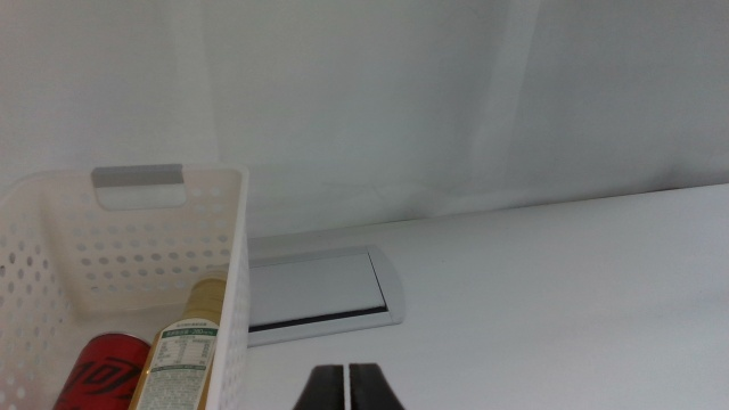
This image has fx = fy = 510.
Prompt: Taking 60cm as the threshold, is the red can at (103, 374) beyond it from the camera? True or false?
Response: False.

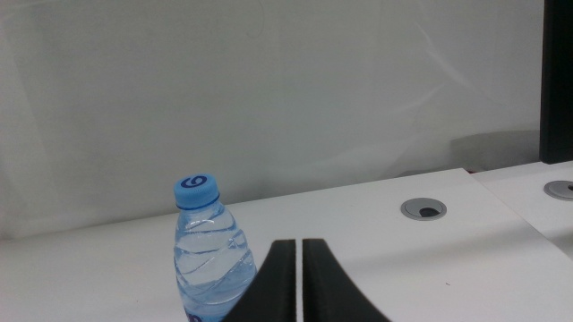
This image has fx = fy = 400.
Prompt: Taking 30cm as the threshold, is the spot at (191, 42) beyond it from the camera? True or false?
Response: True.

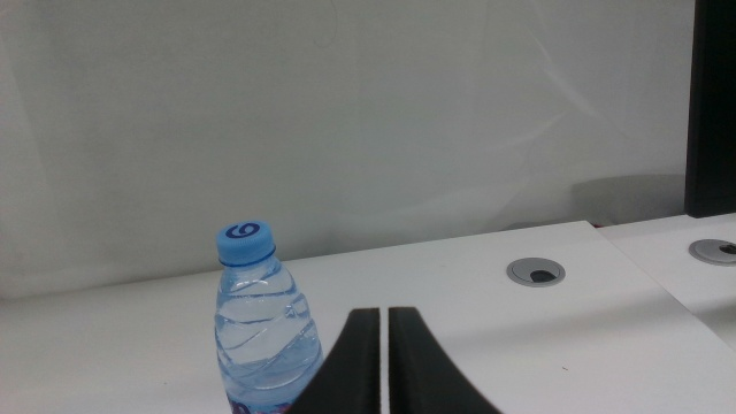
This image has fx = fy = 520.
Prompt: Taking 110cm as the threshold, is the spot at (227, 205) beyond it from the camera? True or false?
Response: False.

